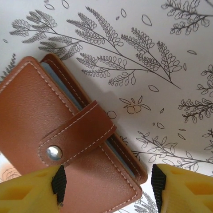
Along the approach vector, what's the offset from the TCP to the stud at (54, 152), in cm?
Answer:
1.0 centimeters
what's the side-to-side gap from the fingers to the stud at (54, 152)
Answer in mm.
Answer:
left 31 millimeters
